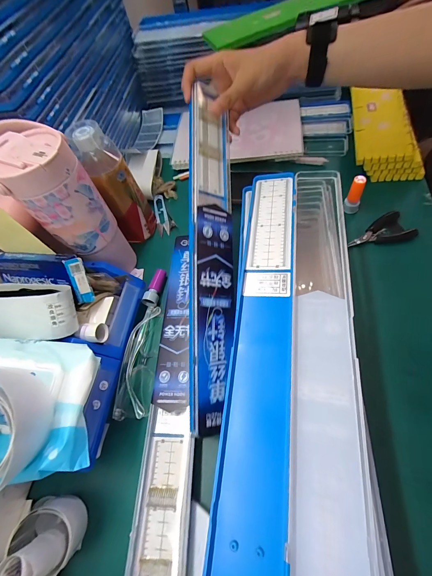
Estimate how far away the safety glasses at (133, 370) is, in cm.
36.3
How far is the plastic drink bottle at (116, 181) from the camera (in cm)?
41.7
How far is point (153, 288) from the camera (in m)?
0.409
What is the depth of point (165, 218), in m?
0.509
